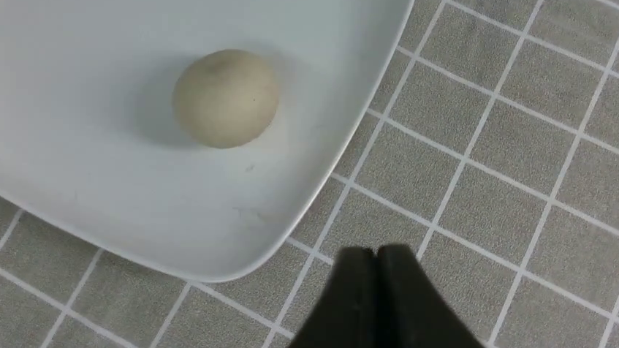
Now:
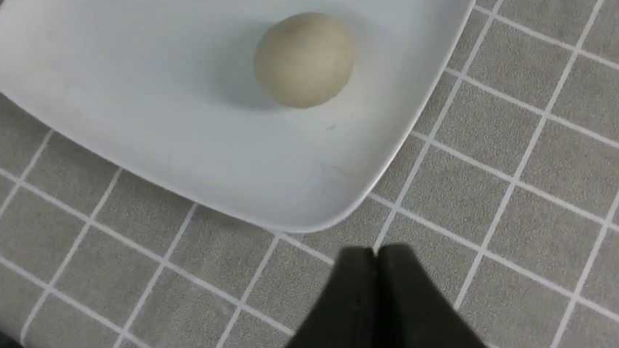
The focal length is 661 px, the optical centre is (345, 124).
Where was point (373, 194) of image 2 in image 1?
[290, 239]
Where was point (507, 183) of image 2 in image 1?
[426, 228]
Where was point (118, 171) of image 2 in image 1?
[19, 211]
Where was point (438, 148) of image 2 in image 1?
[359, 191]
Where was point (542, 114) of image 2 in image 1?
[461, 158]
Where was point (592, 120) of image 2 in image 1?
[509, 166]
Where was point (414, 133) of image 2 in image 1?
[334, 175]
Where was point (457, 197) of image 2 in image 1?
[376, 241]
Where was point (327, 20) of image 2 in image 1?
[246, 60]
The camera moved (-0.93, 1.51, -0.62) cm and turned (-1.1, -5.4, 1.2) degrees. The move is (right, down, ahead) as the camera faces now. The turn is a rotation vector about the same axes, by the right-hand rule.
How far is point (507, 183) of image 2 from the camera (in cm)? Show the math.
In image 1: (426, 228)
Lens distortion: small
With the camera's turn undone = (426, 228) rotated by (1.1, 5.4, -1.2) degrees = (492, 214)
Parallax in y = 214 - 183 = 31 px
Pixels from centre = 214 - 124 = 90 px
Depth = (focal length × move down - pixels from centre × move ahead) / parallax = (661 × 1.51 - 90 × (-0.62)) / 31 = (998.11 - (-55.8)) / 31 = 1053.91 / 31 = 34.0 cm
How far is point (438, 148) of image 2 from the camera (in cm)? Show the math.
In image 1: (359, 191)
Lens distortion: small
With the camera's turn undone = (359, 191) rotated by (1.1, 5.4, -1.2) degrees = (423, 178)
Parallax in y = 178 - 148 = 30 px
Pixels from centre = 178 - 124 = 54 px
Depth = (focal length × move down - pixels from centre × move ahead) / parallax = (661 × 1.51 - 54 × (-0.62)) / 30 = (998.11 - (-33.48)) / 30 = 1031.59 / 30 = 34.4 cm
